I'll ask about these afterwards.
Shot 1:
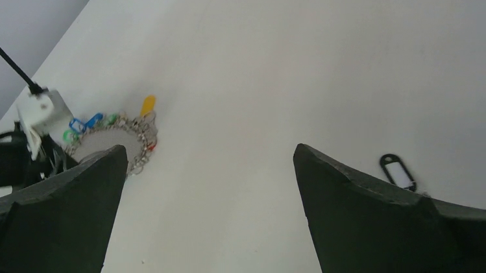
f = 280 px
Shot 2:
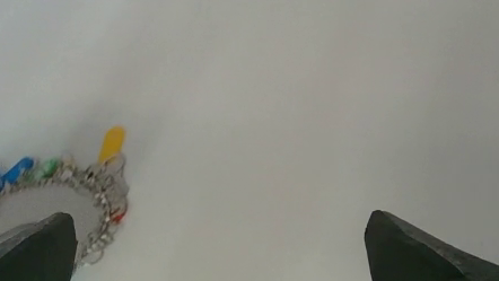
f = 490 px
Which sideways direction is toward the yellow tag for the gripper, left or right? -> left
